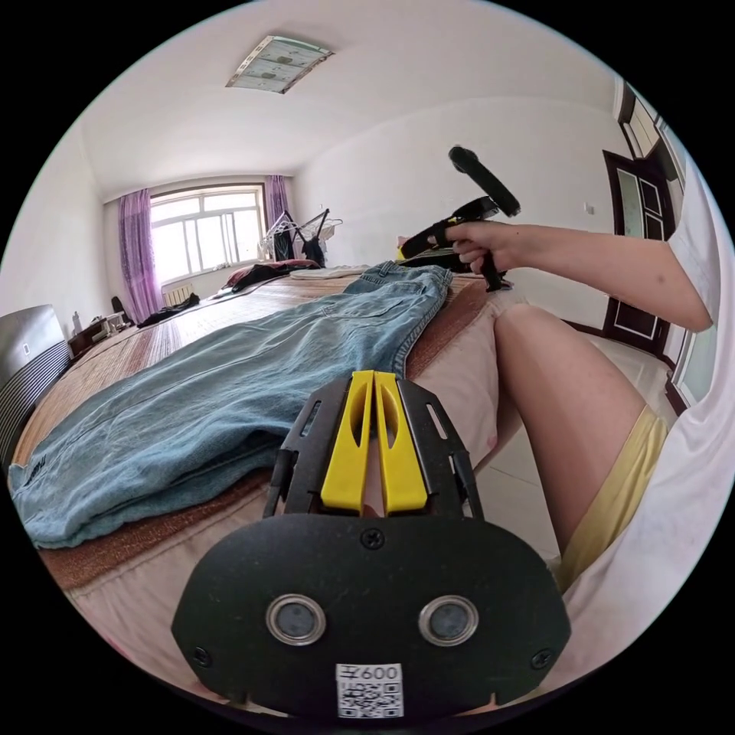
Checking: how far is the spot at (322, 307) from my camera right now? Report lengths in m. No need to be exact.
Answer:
0.5 m
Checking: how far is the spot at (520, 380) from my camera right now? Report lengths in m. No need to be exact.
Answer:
0.4 m
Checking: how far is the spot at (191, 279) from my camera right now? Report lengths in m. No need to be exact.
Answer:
3.3 m
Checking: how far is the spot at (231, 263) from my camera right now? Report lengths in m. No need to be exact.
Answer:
3.8 m
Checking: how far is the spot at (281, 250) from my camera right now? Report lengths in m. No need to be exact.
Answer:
3.2 m
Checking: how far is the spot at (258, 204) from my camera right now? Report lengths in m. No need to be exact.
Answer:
3.6 m
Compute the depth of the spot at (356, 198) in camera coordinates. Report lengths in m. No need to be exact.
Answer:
2.9 m
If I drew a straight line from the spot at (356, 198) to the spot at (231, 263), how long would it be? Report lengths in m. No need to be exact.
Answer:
2.9 m
